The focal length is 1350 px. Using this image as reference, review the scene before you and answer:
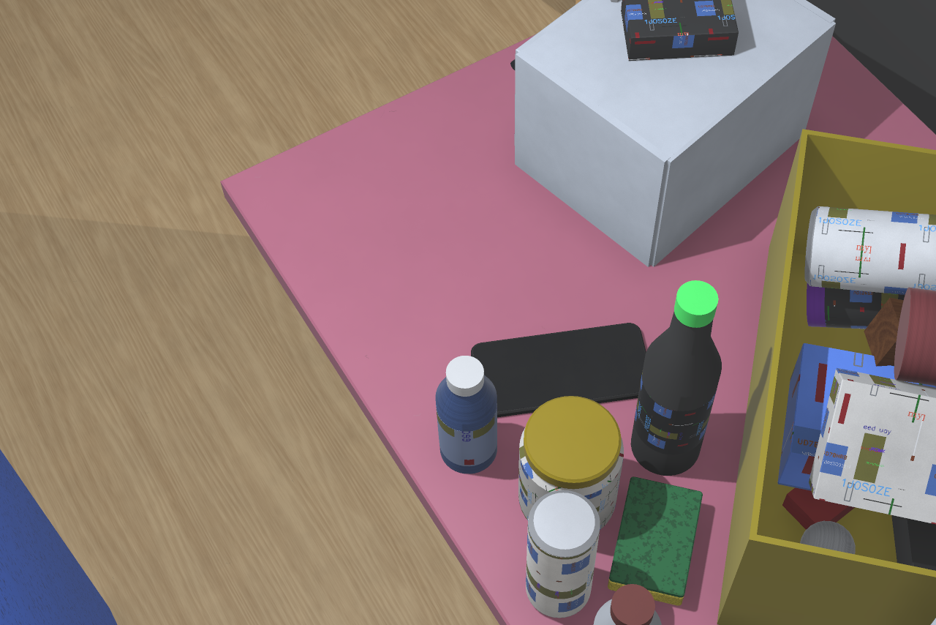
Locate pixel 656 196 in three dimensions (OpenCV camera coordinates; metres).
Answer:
(0.165, -0.102, 1.184)

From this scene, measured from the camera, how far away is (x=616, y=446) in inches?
41.23

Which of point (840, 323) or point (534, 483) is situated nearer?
point (534, 483)

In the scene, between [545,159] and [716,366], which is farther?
[545,159]

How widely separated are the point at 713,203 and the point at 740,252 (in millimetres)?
53

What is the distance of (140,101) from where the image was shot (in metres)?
2.413

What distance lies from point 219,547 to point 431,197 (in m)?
0.835

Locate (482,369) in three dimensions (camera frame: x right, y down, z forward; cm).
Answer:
(1.1, 4.5, 106.4)

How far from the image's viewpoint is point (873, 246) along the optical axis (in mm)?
1069

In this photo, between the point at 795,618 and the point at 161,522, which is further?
the point at 161,522

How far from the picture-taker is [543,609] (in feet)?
3.537

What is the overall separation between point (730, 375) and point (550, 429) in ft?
0.753

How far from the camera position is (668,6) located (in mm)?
1199

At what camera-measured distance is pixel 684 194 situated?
1213mm

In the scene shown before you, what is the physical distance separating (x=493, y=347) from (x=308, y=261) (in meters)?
0.204

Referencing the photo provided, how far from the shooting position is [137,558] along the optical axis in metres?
1.940

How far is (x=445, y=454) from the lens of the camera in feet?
3.767
